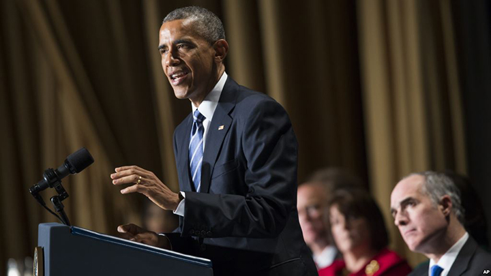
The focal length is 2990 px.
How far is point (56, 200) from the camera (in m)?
8.942
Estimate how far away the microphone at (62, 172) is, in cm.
895.3
